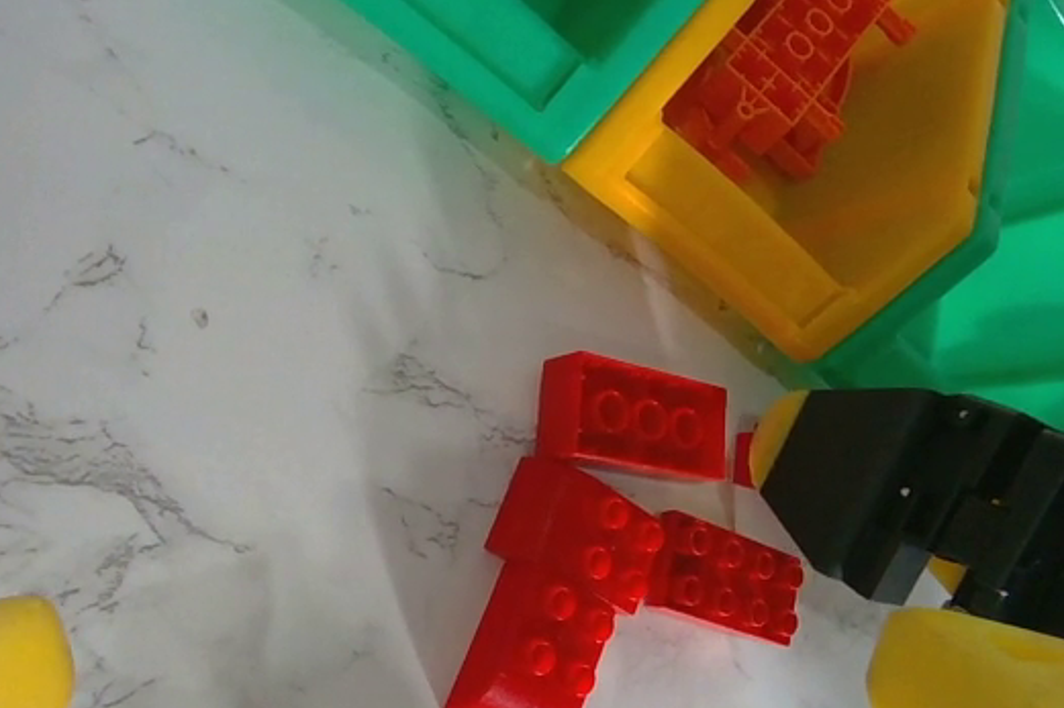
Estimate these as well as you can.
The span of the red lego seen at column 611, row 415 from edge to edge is 3.4 cm.
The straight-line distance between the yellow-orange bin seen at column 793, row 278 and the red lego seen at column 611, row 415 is 8.0 cm.
